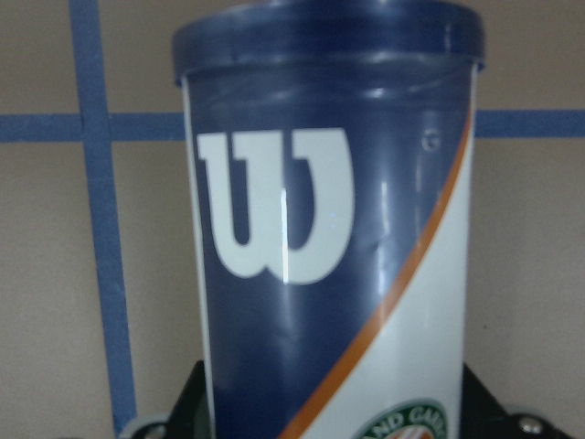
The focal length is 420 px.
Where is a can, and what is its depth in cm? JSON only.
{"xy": [330, 109], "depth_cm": 7.9}
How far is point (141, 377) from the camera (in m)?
0.171
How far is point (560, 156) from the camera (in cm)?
15.6
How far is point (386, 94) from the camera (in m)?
0.079
